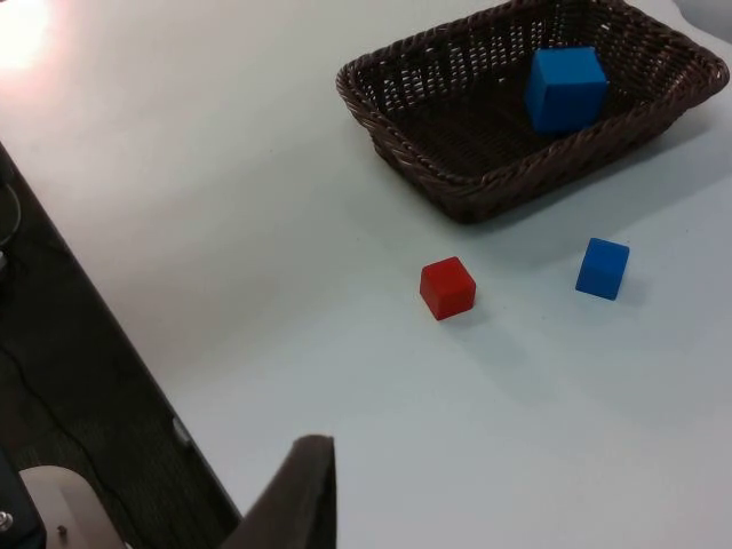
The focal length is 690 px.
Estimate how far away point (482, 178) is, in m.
0.495
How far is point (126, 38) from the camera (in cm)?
75.4
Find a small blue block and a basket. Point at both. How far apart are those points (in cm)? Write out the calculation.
Small blue block: at (606, 257), depth ≈ 49.3 cm
Basket: at (436, 97), depth ≈ 63.8 cm
Gap across the image ≈ 18.6 cm
Depth gap = 63.8 - 49.3 = 14.5 cm
Total distance = √(gap across the image² + depth gap²) = √(18.6² + 14.5²) = 23.6 cm
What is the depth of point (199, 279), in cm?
52.3
